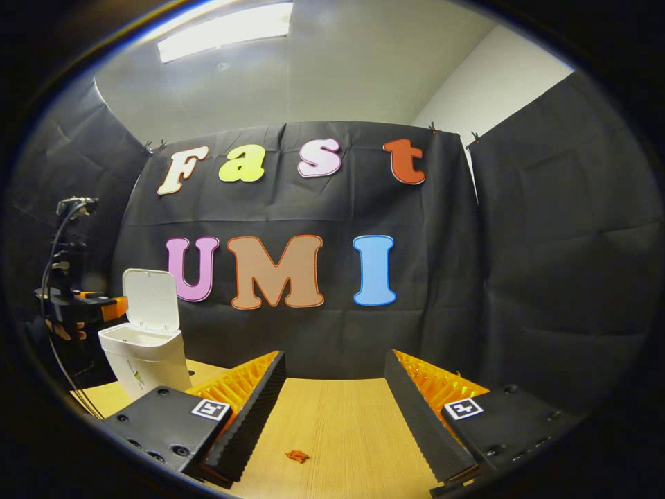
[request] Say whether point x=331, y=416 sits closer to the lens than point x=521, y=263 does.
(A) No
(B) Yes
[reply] B
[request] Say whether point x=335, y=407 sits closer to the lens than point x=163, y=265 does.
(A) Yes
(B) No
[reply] A
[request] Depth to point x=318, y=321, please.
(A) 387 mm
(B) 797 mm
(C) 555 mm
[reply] B
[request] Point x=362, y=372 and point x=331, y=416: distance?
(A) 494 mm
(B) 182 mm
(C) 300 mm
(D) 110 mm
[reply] C
